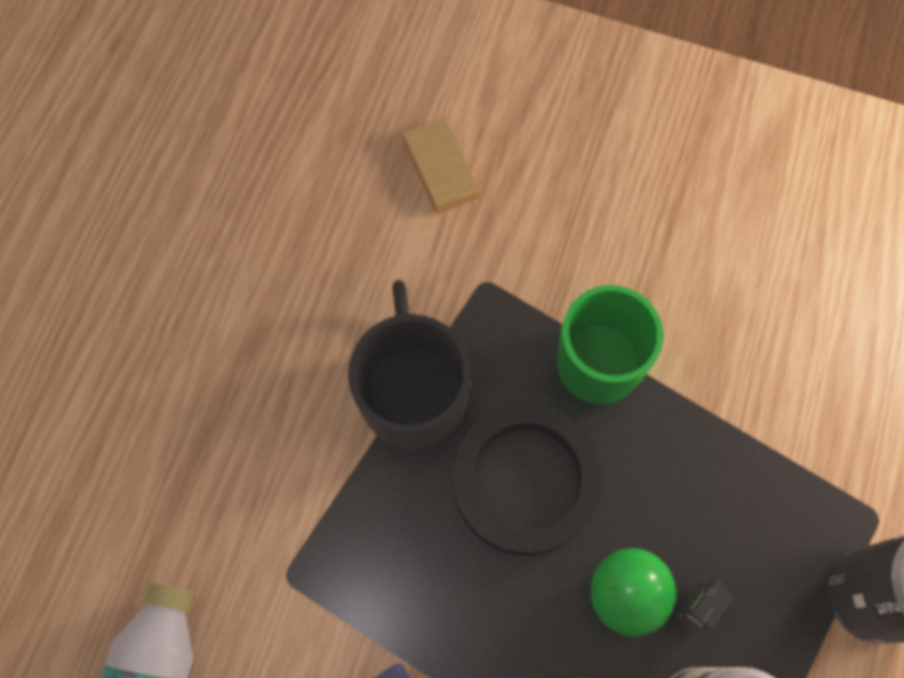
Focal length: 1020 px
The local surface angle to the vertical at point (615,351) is 90°.
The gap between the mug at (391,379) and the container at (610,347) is 0.065 m.
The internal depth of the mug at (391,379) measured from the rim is 0.065 m.
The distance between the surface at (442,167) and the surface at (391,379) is 0.172 m.
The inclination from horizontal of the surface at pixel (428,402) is 0°.
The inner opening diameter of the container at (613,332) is 0.061 m.
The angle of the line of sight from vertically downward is 17°.
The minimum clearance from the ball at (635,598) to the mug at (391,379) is 0.139 m.
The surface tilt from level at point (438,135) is 0°.
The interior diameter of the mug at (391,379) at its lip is 0.073 m.
